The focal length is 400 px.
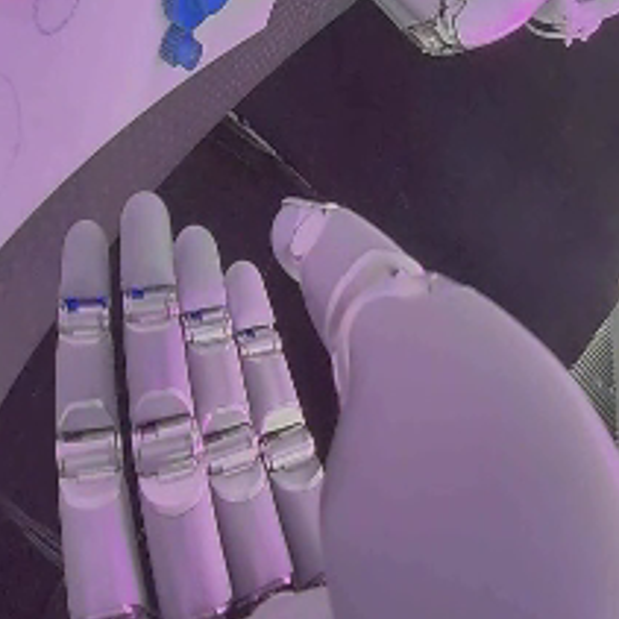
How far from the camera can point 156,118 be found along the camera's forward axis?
0.265 meters

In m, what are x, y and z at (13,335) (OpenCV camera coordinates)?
(-0.188, 0.010, 0.214)

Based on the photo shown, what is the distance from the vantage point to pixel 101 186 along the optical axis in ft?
0.799

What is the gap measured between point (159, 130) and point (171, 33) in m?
0.082

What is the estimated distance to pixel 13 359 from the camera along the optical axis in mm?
224

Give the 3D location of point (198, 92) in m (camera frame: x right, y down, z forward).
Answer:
(-0.093, -0.141, 0.303)

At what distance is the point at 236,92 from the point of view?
1.245ft

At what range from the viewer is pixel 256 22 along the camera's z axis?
0.318m

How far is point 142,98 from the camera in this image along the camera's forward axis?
0.744 feet

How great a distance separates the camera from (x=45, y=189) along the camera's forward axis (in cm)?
17.9

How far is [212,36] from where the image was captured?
0.866 feet

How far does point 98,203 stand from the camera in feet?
0.825

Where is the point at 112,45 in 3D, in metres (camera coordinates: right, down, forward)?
(-0.101, -0.105, 0.172)
